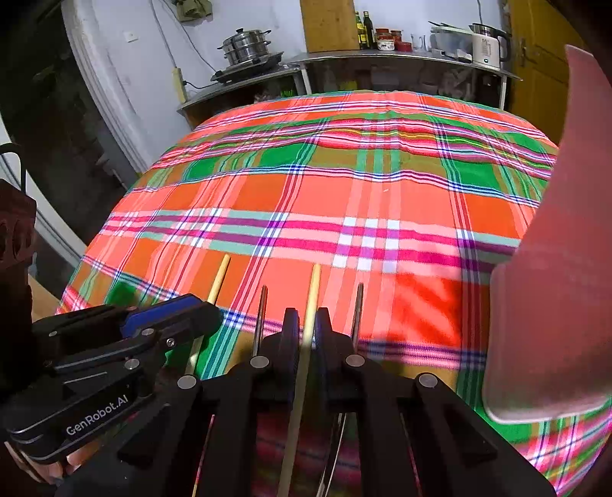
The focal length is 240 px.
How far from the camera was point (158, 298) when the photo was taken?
6.37 inches

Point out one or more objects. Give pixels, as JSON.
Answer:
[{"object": "pink utensil holder", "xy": [555, 287]}]

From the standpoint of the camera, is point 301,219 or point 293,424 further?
point 301,219

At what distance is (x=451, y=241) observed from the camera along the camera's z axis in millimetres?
134

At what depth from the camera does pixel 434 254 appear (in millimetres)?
131

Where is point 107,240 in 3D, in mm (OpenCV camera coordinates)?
(-270, -23, 240)

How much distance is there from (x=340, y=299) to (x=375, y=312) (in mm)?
21

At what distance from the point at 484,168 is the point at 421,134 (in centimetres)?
7.7

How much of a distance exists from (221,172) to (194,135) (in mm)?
266

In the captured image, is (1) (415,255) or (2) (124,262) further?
(2) (124,262)

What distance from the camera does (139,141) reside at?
87.7 cm

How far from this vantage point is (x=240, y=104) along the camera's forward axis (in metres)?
1.11

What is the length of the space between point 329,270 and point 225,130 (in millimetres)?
352

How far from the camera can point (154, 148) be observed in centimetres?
97.6

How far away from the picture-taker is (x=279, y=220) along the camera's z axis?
0.580ft

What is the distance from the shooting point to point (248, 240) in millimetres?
173

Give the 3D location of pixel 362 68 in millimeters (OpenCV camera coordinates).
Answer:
(331, -1064, 985)

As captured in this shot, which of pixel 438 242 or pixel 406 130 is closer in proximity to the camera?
pixel 438 242
